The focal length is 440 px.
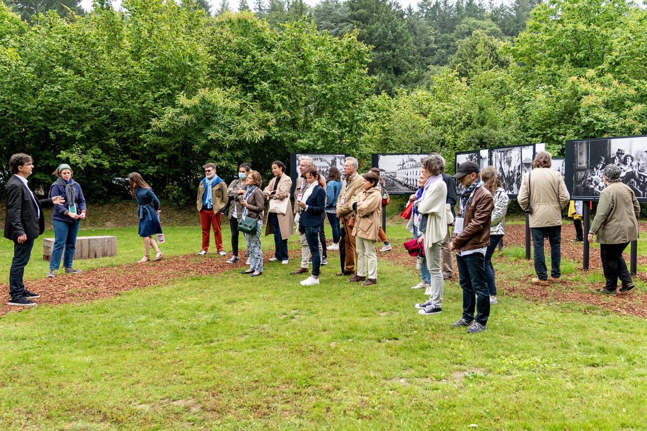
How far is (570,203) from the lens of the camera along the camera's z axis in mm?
13141

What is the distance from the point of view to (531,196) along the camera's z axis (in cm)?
752

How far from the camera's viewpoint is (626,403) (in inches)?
130

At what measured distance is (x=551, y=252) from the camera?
7562 millimetres

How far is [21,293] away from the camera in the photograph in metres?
6.45

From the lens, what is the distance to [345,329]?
5.20m

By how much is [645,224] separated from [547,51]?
36.7 ft

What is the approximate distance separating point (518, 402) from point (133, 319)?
4614 millimetres

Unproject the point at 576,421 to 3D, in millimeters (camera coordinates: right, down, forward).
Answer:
(1802, 1464, 3107)

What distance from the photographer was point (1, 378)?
3.93 m

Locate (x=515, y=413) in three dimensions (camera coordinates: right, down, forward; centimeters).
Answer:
(143, 148, 326)

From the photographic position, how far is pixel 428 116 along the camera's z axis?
2202cm

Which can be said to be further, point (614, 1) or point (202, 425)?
point (614, 1)

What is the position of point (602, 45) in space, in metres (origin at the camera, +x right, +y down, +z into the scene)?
(13.33, -8.13, 20.86)

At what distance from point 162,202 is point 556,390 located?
19.1 metres

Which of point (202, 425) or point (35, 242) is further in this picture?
point (35, 242)

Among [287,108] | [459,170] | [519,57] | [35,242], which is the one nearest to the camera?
[459,170]

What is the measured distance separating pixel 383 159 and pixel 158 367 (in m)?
10.5

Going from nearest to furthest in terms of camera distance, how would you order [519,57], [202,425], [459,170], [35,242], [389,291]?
[202,425] → [459,170] → [389,291] → [35,242] → [519,57]

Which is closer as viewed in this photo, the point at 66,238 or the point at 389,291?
the point at 389,291

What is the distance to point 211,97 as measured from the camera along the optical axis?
1645cm

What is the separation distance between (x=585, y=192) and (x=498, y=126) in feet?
40.2

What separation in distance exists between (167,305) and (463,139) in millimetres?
16682
